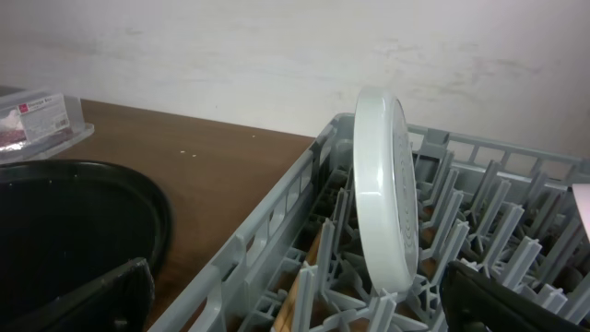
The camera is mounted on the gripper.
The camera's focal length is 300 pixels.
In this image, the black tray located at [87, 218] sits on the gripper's left.
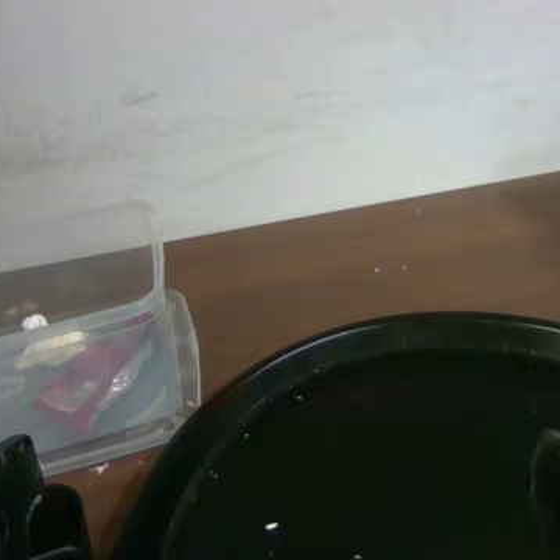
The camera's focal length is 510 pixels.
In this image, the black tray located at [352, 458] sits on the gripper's right.
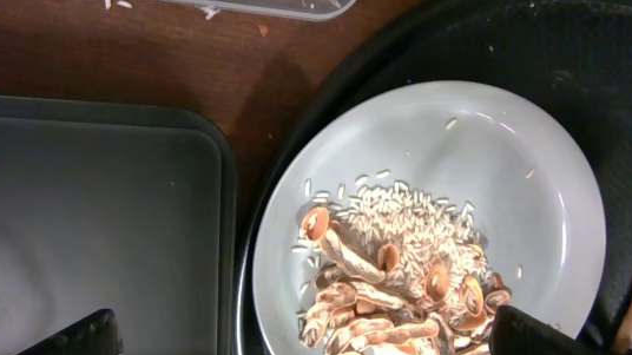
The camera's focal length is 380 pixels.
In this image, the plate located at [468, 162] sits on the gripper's right.
